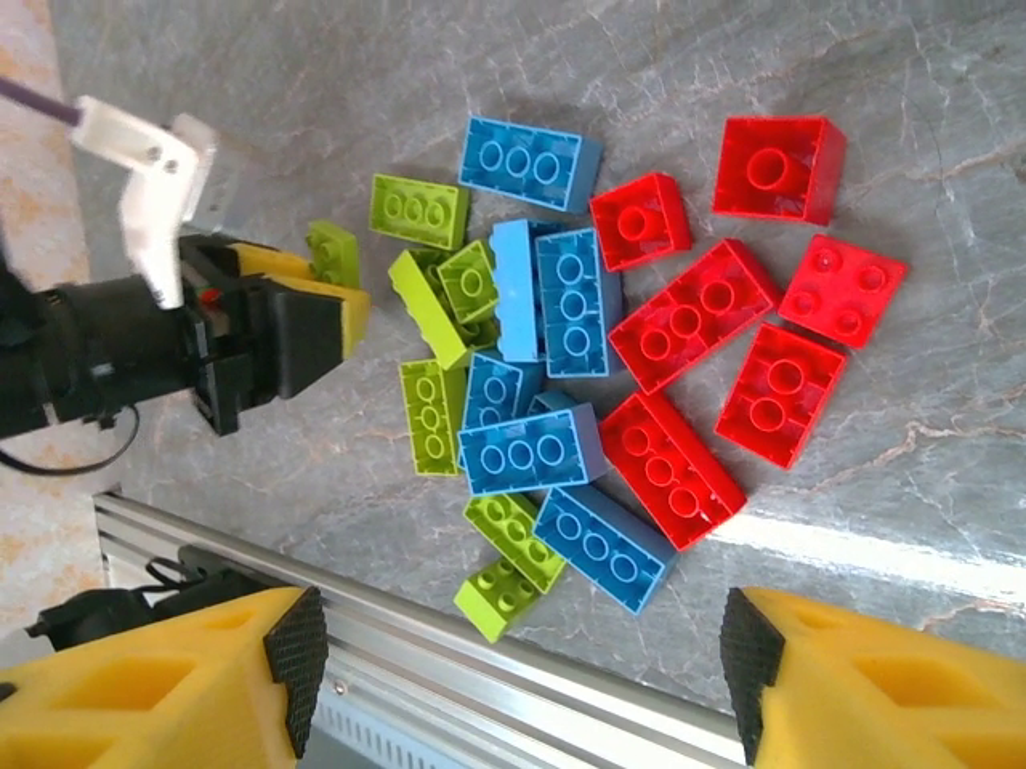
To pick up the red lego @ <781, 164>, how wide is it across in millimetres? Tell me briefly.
The red lego @ <781, 164> measures 43 mm across.
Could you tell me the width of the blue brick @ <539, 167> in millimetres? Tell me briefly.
The blue brick @ <539, 167> has a width of 32 mm.
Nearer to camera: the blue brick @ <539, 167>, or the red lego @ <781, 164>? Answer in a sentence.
For the blue brick @ <539, 167> versus the red lego @ <781, 164>, closer to the camera is the red lego.
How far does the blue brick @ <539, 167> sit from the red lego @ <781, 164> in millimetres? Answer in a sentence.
The estimated distance from the blue brick @ <539, 167> to the red lego @ <781, 164> is 107 mm.
